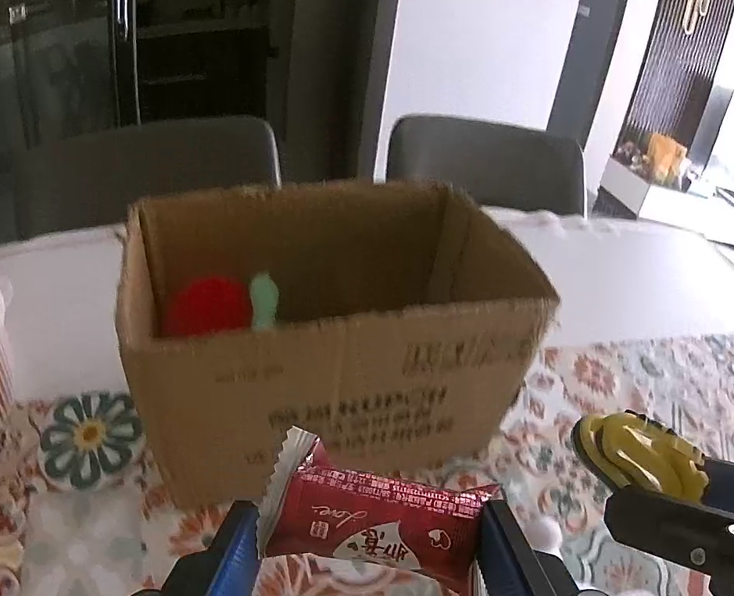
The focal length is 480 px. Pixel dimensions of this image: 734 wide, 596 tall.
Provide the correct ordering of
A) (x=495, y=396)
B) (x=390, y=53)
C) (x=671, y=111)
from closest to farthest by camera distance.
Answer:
(x=495, y=396)
(x=390, y=53)
(x=671, y=111)

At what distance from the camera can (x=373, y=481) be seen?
10.9 cm

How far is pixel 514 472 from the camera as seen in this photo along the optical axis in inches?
13.43

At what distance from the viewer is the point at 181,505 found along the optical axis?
276mm

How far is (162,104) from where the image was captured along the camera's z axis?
2874mm

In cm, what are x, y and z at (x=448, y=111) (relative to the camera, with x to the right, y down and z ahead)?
(25.7, -61.6, 147.0)

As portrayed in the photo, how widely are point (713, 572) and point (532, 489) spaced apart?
0.851ft

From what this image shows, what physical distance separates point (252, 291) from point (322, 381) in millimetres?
108

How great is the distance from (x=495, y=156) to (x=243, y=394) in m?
0.652

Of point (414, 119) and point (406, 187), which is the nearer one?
point (406, 187)

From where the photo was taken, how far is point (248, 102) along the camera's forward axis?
3.038 m

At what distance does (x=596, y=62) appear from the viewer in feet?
8.658

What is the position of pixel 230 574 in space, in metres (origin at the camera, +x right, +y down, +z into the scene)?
(-0.029, 0.056, 0.084)

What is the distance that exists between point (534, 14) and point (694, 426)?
139.8 centimetres

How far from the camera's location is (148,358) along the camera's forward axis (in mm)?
196

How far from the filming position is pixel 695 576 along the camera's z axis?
26.8cm

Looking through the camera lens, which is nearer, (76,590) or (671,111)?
(76,590)

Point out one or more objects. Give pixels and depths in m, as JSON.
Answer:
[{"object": "red snack packet", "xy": [374, 535], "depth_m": 0.101}, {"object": "open cardboard box", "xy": [327, 344], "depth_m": 0.224}]
